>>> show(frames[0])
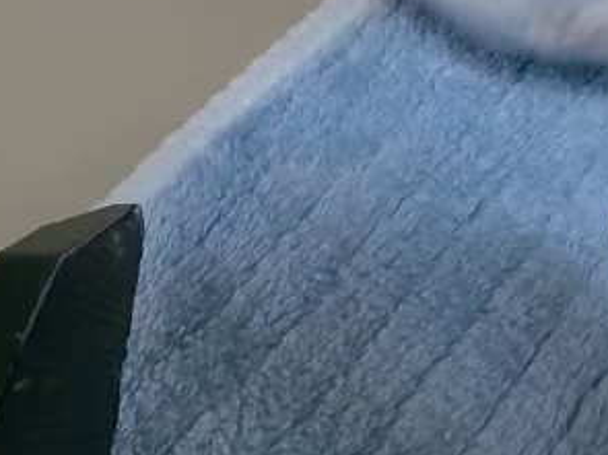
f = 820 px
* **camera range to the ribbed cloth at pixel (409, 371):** 12.3 cm
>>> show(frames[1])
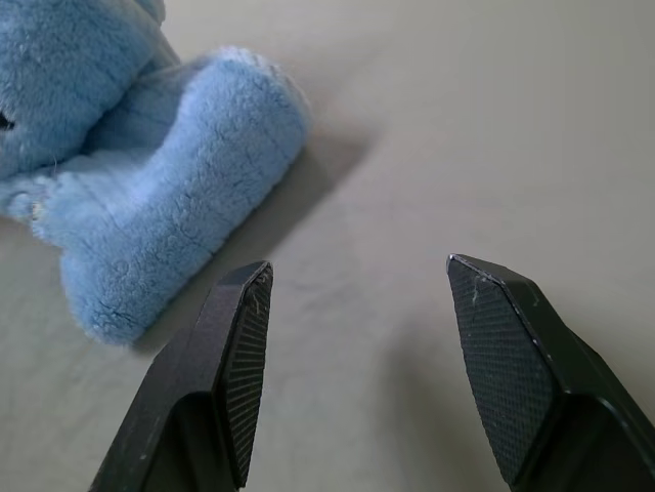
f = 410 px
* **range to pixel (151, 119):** 16.6 cm
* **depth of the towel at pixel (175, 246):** 13.9 cm
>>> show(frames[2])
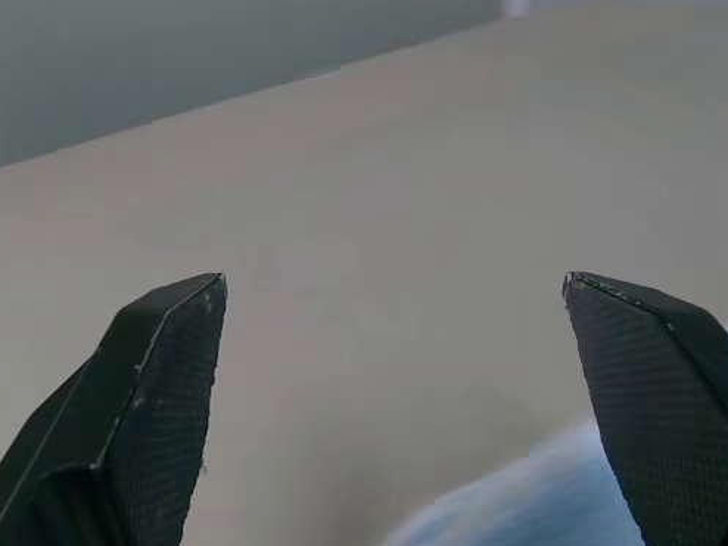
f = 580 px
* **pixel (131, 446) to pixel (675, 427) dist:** 6.4 cm
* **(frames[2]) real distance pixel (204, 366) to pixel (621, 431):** 6.3 cm
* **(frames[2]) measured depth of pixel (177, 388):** 7.6 cm
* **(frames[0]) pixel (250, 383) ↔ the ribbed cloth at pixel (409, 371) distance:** 2.4 cm
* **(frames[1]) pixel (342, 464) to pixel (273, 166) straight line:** 10.2 cm
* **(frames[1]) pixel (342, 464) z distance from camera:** 10.0 cm
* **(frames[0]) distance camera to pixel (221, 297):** 13.2 cm
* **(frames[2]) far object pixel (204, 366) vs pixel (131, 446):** pixel (204, 366)
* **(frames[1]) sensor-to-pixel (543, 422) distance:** 6.1 cm
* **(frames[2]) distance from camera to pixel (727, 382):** 6.7 cm
